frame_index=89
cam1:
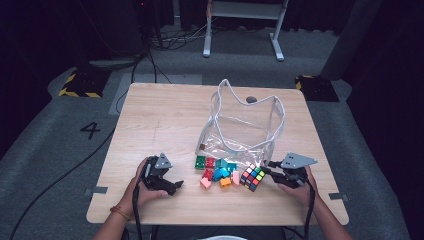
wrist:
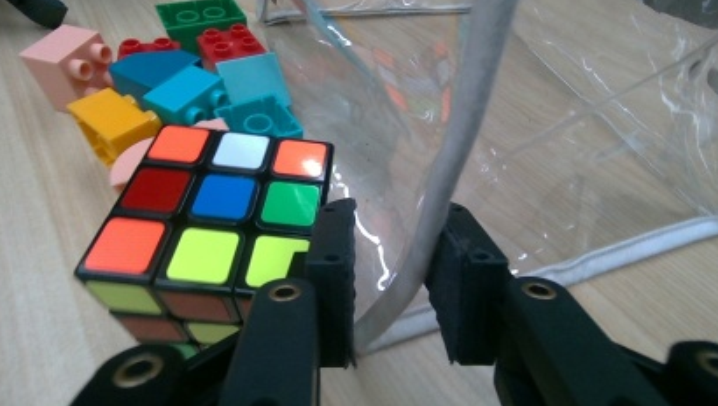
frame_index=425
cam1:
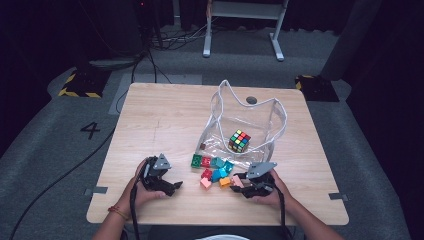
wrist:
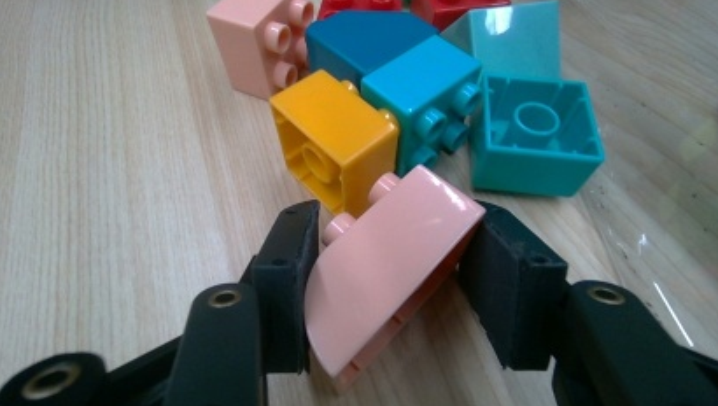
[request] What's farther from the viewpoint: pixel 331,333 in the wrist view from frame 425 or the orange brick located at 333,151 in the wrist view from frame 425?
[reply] orange brick located at 333,151 in the wrist view from frame 425
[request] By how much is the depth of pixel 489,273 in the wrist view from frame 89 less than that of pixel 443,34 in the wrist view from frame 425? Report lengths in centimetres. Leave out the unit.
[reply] 7.8
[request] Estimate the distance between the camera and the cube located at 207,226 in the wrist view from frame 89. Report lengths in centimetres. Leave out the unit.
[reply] 11.1
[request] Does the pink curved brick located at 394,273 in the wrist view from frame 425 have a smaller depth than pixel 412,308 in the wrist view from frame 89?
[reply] yes
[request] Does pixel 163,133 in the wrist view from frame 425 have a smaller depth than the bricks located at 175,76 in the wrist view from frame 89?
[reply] yes
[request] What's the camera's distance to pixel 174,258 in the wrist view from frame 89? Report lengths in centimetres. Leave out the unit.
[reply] 10.4
